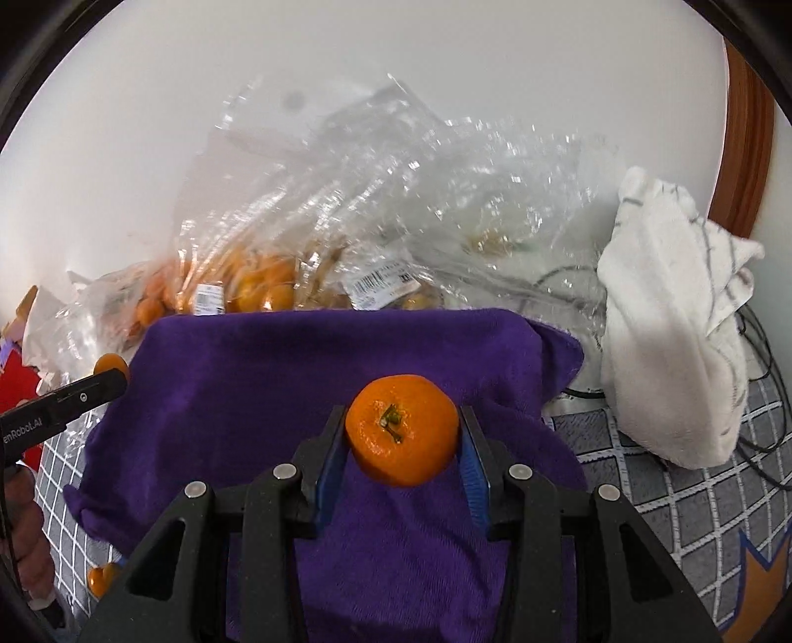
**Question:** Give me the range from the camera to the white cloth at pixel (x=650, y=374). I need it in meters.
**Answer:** About 0.130 meters

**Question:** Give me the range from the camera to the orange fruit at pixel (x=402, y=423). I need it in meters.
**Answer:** About 0.097 meters

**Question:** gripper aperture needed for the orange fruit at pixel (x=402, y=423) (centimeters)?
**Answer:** About 3.9 centimeters

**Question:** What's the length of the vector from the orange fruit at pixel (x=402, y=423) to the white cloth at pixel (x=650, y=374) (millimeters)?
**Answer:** About 146 millimeters

